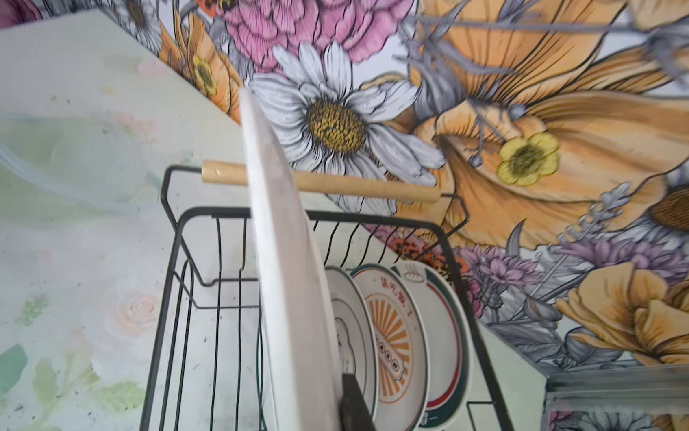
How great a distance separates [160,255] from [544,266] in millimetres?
536

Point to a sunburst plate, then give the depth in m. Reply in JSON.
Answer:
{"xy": [394, 343], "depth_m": 0.296}

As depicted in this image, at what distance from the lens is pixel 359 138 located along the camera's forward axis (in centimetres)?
42.3

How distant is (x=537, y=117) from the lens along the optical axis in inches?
11.77

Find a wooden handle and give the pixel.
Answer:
(368, 188)

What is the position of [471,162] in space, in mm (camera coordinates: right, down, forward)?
(158, -60, 359)

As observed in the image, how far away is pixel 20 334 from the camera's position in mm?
276

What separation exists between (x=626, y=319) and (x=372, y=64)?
17.90 inches

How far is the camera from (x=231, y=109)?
534mm

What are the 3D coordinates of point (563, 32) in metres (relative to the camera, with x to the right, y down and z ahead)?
(0.186, -0.146, 0.258)

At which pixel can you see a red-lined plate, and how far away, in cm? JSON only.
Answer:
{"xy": [441, 339], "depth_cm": 30.2}

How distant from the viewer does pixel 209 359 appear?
1.067 ft

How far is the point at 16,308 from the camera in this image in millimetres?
285

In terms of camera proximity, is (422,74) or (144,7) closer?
(422,74)

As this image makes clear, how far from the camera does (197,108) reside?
522 mm

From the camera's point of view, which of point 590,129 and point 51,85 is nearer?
point 590,129

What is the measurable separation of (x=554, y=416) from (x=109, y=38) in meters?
1.075

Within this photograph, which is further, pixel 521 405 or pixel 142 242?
pixel 521 405

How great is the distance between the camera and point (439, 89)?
1.080 feet

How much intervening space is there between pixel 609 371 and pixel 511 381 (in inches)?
5.49
